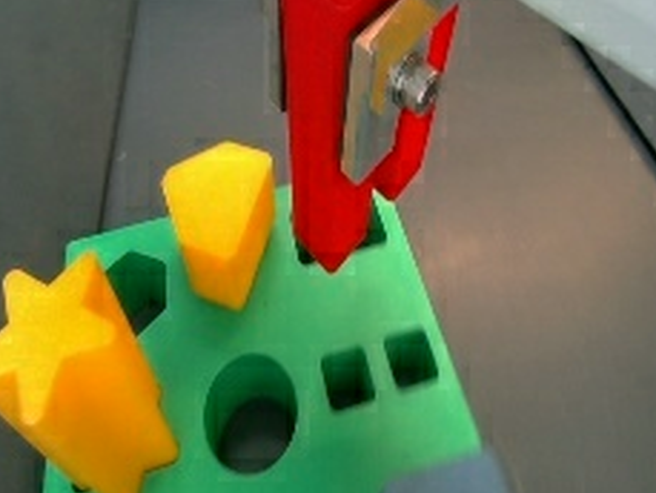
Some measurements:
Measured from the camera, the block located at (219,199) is 26.2 cm away.
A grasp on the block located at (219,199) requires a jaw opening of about 5.9 cm.
